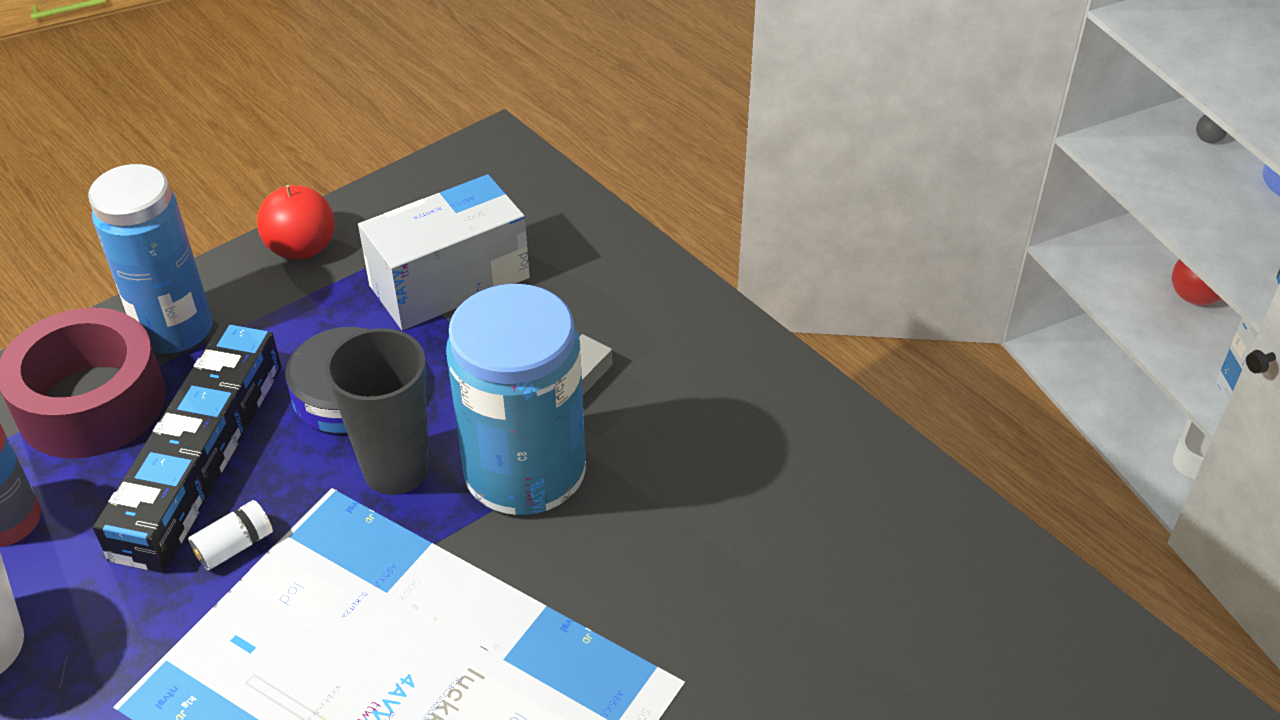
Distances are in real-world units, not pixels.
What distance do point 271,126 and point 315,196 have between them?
1472 mm

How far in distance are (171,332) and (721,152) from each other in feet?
5.04

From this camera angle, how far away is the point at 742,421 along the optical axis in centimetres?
108.8

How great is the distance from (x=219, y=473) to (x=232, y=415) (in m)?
0.04

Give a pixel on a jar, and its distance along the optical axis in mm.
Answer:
[150,256], 1060 mm

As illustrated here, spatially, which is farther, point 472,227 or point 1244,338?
point 1244,338

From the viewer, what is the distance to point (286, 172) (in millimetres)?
2492

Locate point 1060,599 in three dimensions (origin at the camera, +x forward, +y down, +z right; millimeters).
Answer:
(977, 161, 283)

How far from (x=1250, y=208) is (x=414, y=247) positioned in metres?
1.17

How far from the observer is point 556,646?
37.47 inches

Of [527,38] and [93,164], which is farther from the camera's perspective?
[527,38]

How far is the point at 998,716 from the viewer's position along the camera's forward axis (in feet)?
3.00

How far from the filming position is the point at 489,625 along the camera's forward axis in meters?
0.96

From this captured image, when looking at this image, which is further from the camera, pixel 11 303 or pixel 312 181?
pixel 312 181

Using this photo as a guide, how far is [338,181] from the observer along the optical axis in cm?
247.5

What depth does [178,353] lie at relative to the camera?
113.9 centimetres

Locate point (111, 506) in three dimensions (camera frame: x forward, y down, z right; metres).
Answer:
(0.983, 0.099, -0.358)

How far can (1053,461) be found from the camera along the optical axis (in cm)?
204.2
